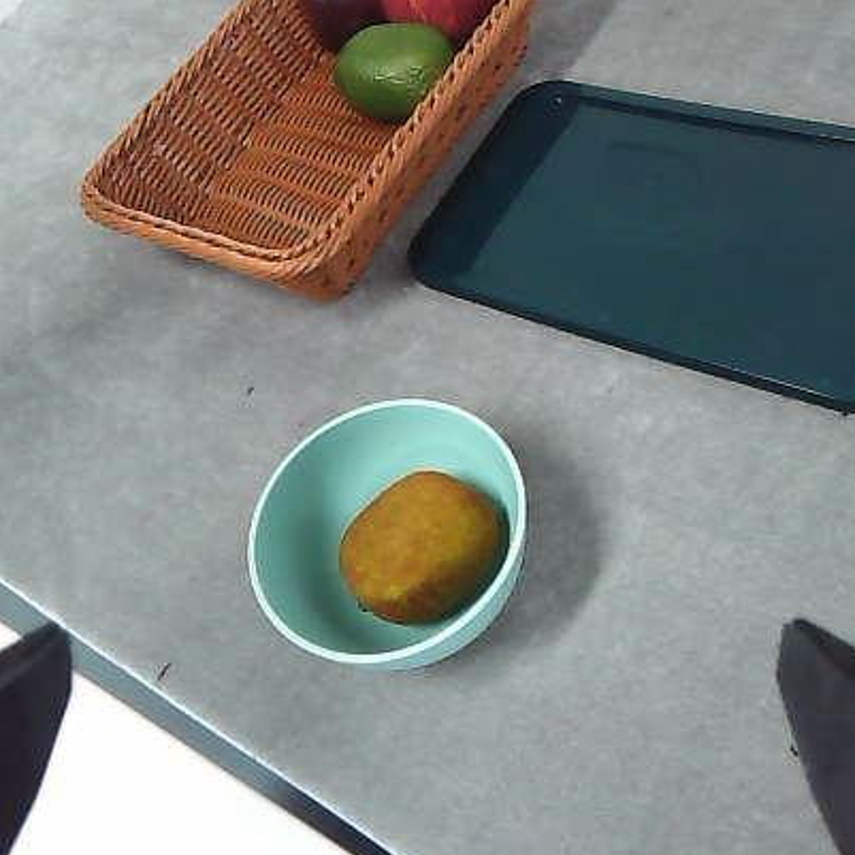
- What's the camera's distance to the brownish-orange fruit?
- 395 millimetres
- How far left or right of the fingertips is the plate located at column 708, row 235?
- Right 145 millimetres
- how much further forward from the jaw tips to the mint-green bowl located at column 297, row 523
- 279 millimetres
- How far away along the pointing direction is the plate from the gripper fingertips?
- 388 millimetres
